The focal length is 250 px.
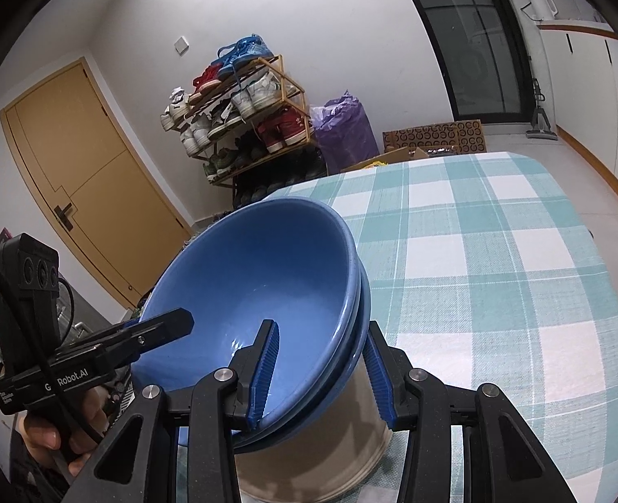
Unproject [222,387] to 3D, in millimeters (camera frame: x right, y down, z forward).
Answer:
(-29, 44, 70)

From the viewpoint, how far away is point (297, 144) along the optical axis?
1.032 metres

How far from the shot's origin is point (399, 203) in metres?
0.398

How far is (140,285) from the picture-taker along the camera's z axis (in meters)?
1.678

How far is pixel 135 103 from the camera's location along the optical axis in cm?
136.2

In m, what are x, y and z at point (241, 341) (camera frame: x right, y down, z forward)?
(-0.057, 0.076, 0.198)

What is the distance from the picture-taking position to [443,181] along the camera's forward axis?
39.2 centimetres

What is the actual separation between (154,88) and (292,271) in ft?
6.279

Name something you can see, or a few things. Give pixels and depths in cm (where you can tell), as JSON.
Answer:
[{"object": "wooden door", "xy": [82, 179]}, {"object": "checked cloth", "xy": [511, 269], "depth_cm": 21.7}]

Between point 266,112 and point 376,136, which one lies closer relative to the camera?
point 266,112

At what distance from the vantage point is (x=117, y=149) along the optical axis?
4.864 feet

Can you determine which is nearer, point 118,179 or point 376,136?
point 376,136

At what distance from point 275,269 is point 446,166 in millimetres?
415

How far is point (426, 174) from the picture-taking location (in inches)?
16.95

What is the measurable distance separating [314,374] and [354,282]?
41 mm

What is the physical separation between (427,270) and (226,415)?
0.273 metres

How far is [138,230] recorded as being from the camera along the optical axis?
168.9cm

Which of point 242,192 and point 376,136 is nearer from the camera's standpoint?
point 376,136
